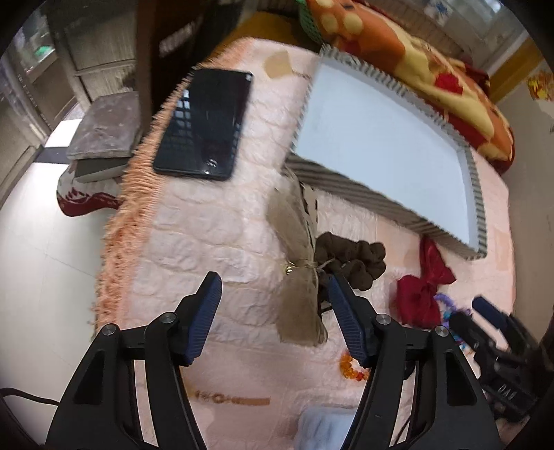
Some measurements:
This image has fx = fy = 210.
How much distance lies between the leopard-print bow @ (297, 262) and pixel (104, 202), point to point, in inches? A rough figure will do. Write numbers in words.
twenty-nine inches

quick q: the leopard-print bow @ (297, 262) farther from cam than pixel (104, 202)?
no

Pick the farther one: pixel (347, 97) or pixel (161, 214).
pixel (347, 97)

